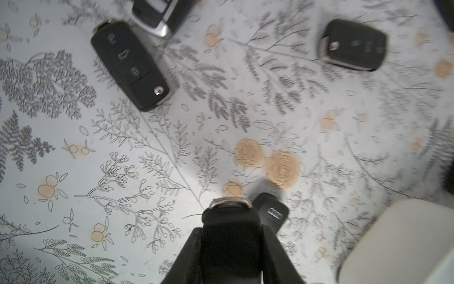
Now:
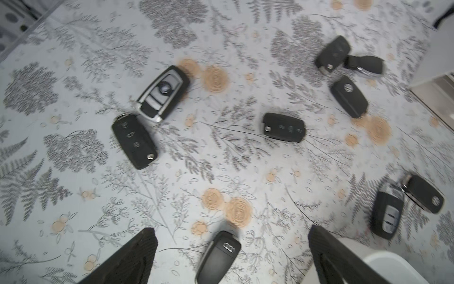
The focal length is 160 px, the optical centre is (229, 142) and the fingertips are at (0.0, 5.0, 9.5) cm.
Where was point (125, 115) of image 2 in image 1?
[110, 23]
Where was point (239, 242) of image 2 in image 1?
[286, 207]
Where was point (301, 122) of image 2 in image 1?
[382, 37]
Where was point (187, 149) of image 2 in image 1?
[210, 83]
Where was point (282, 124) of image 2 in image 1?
[357, 38]
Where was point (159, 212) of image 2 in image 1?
[179, 171]
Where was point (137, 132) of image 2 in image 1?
[133, 52]
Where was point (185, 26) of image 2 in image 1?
out of view
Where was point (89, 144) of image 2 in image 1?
[64, 75]
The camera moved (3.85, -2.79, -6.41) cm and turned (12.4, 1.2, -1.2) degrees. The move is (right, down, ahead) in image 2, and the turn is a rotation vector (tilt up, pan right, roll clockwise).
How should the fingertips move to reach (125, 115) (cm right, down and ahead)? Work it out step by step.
In image 1: (110, 23)
Lens distortion: small
Corrected for the turn = (110, 23) rotated by (-12.4, -1.2, 1.2) degrees = (122, 67)
Disparity in y = 67 - 115 = -48 px
Pixels from centre = 67 - 142 = -75 px
Depth = (focal length × move down - pixels from centre × move ahead) / disparity = (160 × (-2.79) - (-75) × (-6.41)) / (-48) = (-446.4 - 480.75) / (-48) = -927.15 / (-48) = 19.3 cm
Right of the camera = (x - centre x) × depth / focal length = (125 - 229) × 19.3 / 160 = -12.5 cm
Down from the camera = (y - centre y) × depth / focal length = (115 - 142) × 19.3 / 160 = -3.3 cm
From the fingertips = (right, down, depth) - fingertips = (-12.5, -3.3, 19.3) - (0.0, 5.0, 9.5) = (-12.5, -8.3, 9.8) cm
Would the fingertips close on that exact spot? no
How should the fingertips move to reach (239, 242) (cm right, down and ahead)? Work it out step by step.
In image 1: (286, 207)
Lens distortion: small
Corrected for the turn = (286, 207) rotated by (-12.4, -1.2, 1.2) degrees = (287, 253)
Disparity in x = 287 - 239 = 48 px
Pixels from centre = 287 - 229 = 58 px
Depth = (focal length × move right - pixels from centre × move ahead) / disparity = (160 × 3.85 - 58 × (-6.41)) / 48 = (616 - (-371.78)) / 48 = 987.78 / 48 = 20.6 cm
Right of the camera ≈ 1.2 cm
Down from the camera ≈ 12.1 cm
From the fingertips = (right, down, depth) - fingertips = (1.2, 12.1, 20.6) - (0.0, 5.0, 9.5) = (1.2, 7.1, 11.1) cm
Would the fingertips close on that exact spot? no
